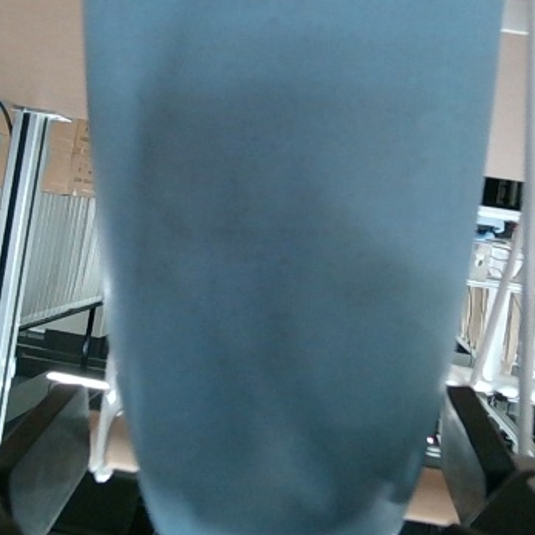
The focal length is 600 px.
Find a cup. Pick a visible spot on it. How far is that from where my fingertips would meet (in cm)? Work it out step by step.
Where the fingertips would meet: pixel (264, 420), depth ≈ 16.4 cm
Cup: pixel (281, 236), depth ≈ 9.5 cm
Forward = object depth − fingertip depth = 9.5 − 16.4 = -6.9 cm
Right of the fingertips ≈ 0.7 cm
Down from the fingertips ≈ -5.6 cm
Straight-line distance = √(forward² + right² + down²) = √((-6.9)² + 0.7² + (-5.6)²) = 8.9 cm
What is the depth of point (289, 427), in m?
0.106
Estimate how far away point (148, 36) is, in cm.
9.2
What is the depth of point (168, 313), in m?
0.103
